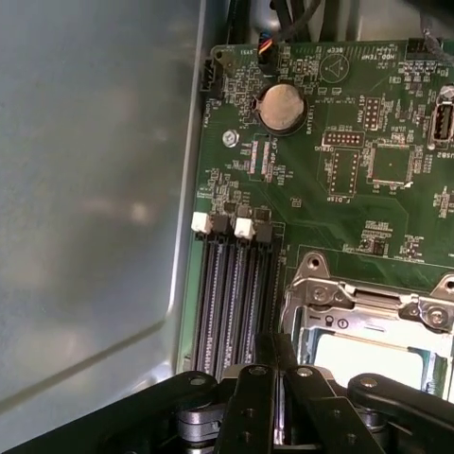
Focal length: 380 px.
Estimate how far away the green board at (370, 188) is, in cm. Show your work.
Actual span: about 9.9 cm
Edge pixels: (349, 277), (406, 41)
Span in the image = sqrt((406 - 349)^2 + (277 - 41)^2) = 243 px
Depth = focal length * actual span / span in the image = 380 * 9.9 / 243 = 15.5 cm
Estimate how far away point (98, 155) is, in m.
0.12
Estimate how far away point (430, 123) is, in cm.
14.6
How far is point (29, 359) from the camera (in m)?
0.11
